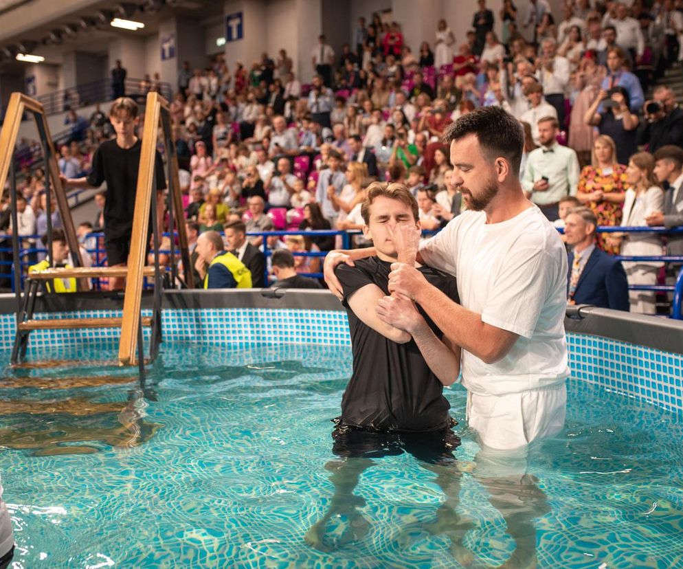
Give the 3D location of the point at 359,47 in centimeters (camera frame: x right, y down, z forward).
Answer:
(39, -509, 1523)

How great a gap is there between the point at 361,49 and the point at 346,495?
14.0 metres

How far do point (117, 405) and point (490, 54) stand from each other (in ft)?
30.1

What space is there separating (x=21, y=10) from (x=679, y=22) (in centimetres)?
1955

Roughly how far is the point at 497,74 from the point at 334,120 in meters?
4.33

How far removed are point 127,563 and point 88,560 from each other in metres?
0.11

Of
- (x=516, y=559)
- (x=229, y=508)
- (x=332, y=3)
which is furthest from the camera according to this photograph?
(x=332, y=3)

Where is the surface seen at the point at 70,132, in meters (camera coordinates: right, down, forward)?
(-8.27, -4.62, 21.69)

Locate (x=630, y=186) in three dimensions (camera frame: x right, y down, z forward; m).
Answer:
(2.47, -0.84, 6.08)

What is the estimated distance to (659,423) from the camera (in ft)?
11.3

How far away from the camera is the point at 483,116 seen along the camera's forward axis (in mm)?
2084

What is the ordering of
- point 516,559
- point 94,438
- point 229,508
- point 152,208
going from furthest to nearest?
point 152,208, point 94,438, point 229,508, point 516,559

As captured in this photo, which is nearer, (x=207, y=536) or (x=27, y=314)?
(x=207, y=536)

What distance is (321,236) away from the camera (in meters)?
8.15

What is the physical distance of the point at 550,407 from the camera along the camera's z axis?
2.21 m

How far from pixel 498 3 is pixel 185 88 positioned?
30.3ft

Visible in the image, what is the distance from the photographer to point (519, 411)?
7.14ft

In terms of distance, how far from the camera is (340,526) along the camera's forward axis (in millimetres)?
2186

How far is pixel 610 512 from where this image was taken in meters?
2.36

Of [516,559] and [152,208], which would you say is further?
[152,208]

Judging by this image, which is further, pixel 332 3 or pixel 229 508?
pixel 332 3

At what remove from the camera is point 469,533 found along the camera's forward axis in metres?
2.13

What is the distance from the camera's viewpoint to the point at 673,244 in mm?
5305
